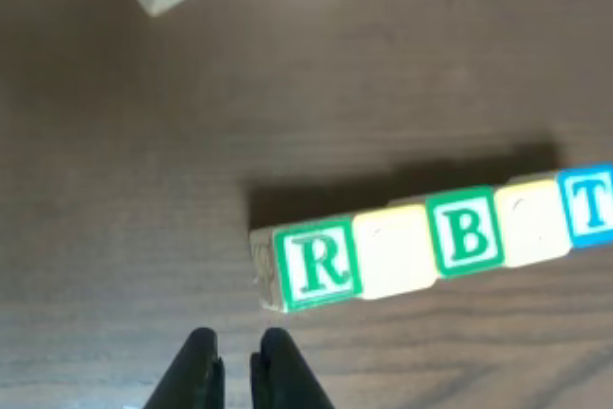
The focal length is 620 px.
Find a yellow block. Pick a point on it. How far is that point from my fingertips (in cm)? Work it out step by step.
Where the fingertips would meet: at (227, 364), depth ≈ 9.5 cm
Yellow block: at (390, 231), depth ≈ 22.0 cm
Ahead = object depth - fingertip depth = 22.0 - 9.5 = 12.5 cm
Right of the fingertips ≈ 5.7 cm
Down from the fingertips ≈ -0.3 cm
Total distance = sqrt(ahead^2 + right^2 + down^2) = sqrt(12.5^2 + 5.7^2 + (-0.3)^2) = 13.7 cm
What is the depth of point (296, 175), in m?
0.25
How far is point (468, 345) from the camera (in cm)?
25.6
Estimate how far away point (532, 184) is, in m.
0.24
